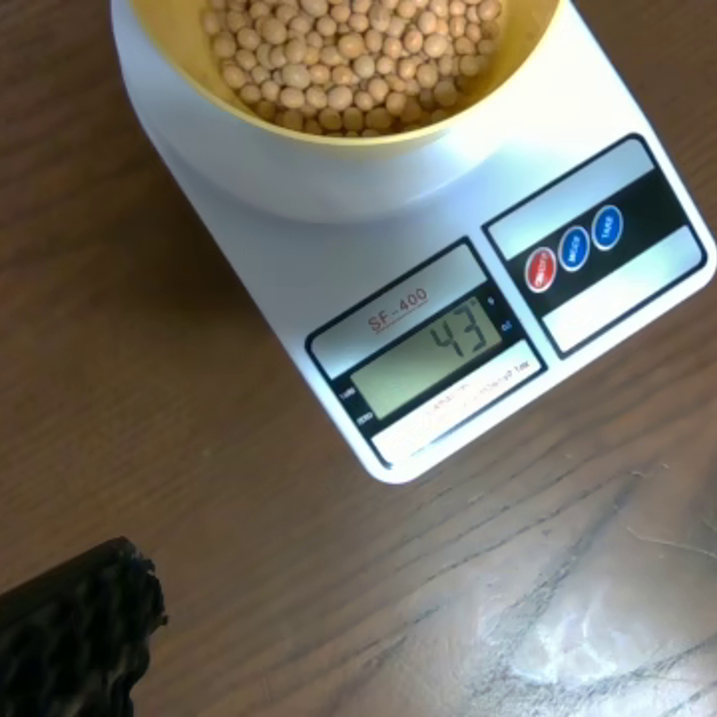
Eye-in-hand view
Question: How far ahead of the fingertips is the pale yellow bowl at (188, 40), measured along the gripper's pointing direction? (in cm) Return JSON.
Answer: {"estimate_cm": 12.9}

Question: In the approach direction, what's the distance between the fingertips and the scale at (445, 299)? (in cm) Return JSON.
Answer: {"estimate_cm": 14.0}

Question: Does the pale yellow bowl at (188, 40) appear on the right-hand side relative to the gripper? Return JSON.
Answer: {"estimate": false}

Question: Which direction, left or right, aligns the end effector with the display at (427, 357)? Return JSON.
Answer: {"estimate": "left"}

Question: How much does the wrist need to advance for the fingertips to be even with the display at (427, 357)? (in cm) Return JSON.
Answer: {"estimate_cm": 13.2}

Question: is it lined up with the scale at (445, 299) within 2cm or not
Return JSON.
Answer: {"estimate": true}

